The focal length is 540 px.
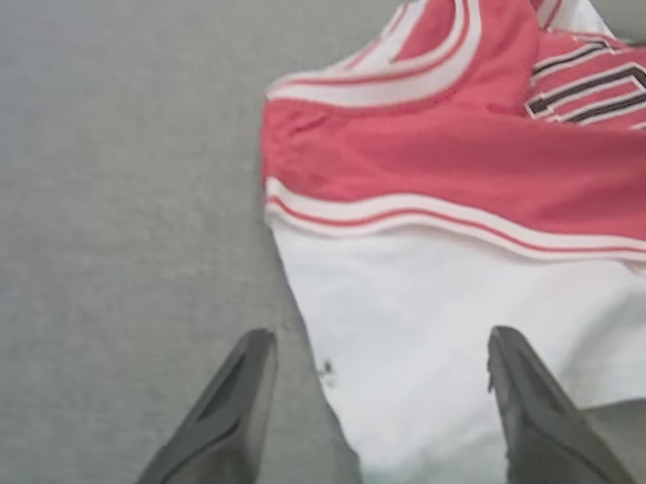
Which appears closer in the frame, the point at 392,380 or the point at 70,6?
the point at 392,380

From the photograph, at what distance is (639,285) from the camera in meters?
0.173

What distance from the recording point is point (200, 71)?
10.58 inches

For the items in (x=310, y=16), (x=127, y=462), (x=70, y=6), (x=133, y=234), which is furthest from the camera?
(x=310, y=16)

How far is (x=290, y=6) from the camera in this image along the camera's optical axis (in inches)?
13.69

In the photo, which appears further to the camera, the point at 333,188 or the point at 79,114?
the point at 79,114

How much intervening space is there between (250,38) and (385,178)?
0.447 ft

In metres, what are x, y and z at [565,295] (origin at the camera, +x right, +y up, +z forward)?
(0.082, -0.018, 0.173)

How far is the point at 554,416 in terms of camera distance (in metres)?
0.078

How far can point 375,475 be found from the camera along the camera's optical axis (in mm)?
129

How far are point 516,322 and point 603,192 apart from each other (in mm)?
87

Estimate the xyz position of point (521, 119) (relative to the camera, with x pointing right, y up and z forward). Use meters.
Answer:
(0.082, 0.050, 0.221)

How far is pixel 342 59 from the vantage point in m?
0.297

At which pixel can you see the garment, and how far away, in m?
(534, 168), 0.219 m

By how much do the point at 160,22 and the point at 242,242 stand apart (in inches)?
6.75

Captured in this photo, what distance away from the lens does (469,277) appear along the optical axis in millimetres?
185

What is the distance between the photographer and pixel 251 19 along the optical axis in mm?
322

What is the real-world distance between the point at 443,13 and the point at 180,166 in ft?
0.542
